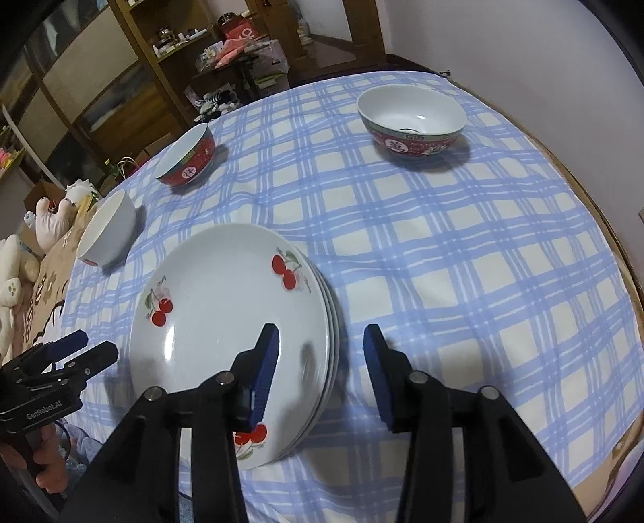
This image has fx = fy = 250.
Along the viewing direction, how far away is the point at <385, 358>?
Approx. 89mm

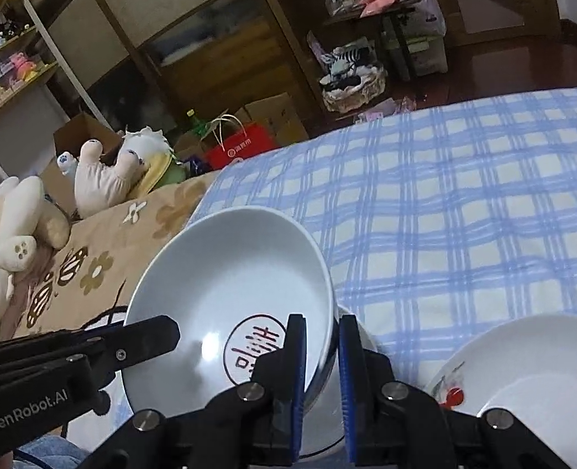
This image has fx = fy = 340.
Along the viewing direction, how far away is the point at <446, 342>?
Approx. 247mm

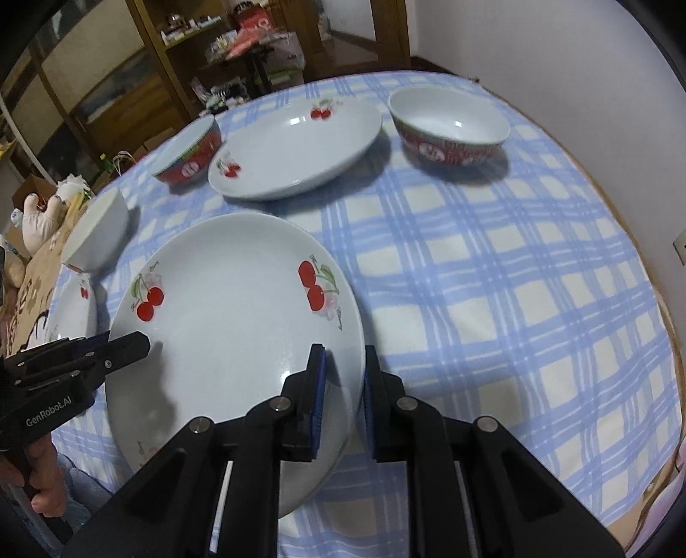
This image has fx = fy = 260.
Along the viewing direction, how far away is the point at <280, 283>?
Approx. 156mm

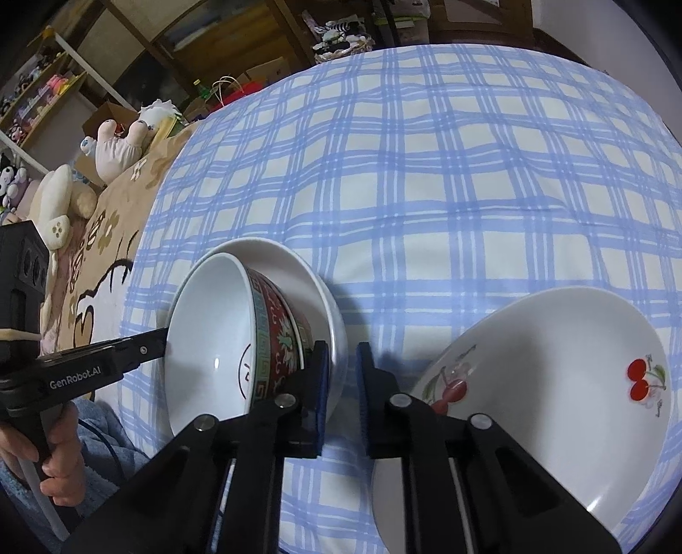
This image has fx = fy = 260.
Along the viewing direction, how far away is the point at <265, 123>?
Approx. 290mm

